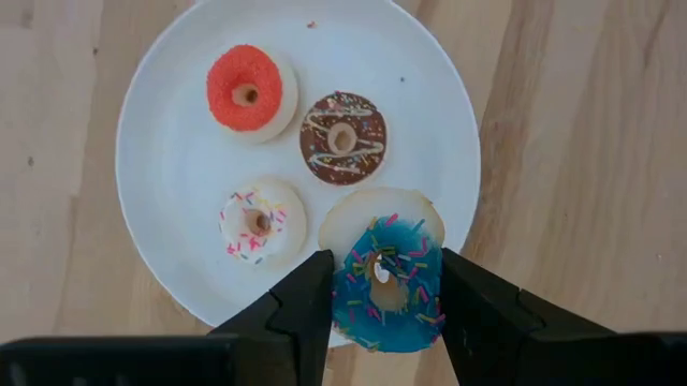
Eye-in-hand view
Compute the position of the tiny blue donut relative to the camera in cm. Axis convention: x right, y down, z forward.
(1.1, 2.4, 9.6)

